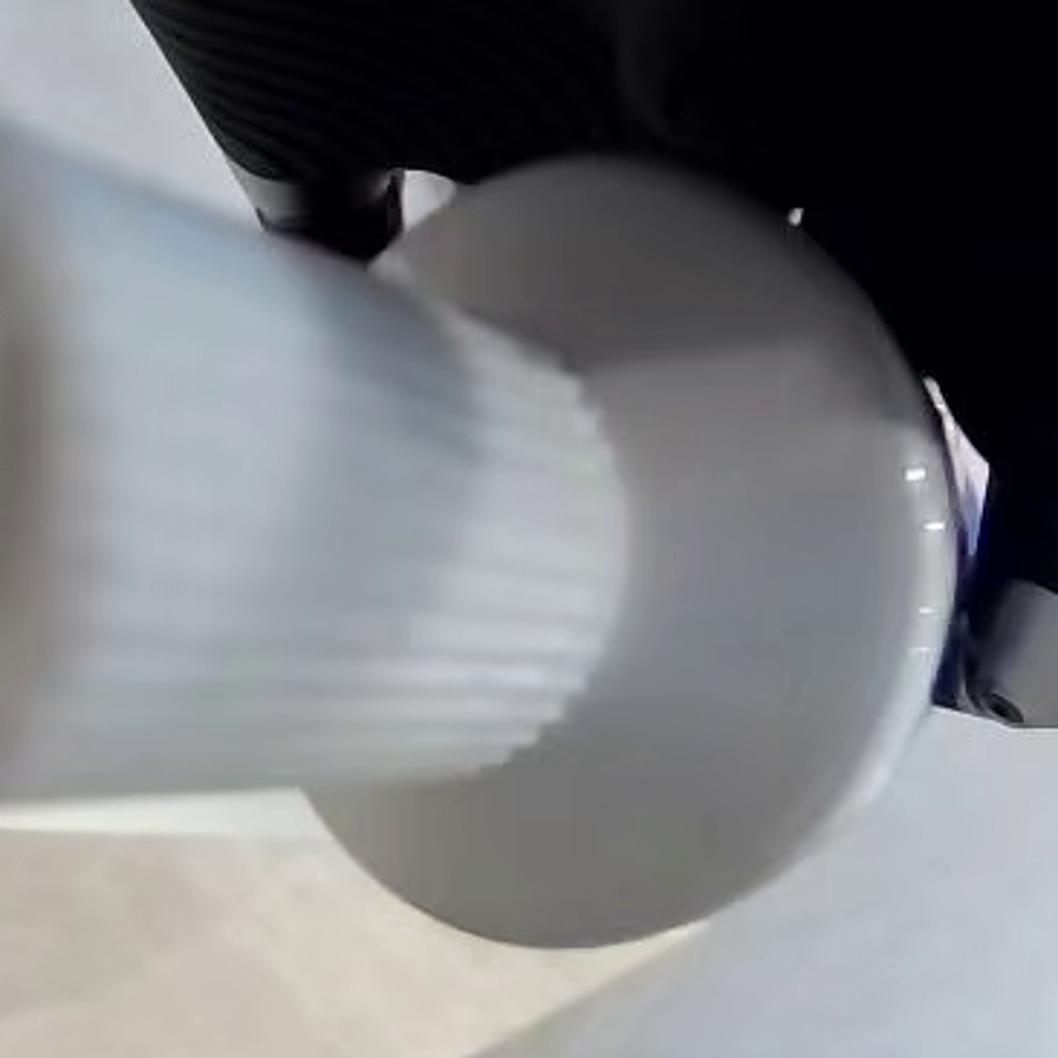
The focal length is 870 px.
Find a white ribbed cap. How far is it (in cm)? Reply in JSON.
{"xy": [195, 510], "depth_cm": 4.8}
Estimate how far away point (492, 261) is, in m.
0.068
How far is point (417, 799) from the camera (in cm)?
7.5
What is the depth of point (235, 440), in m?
0.049
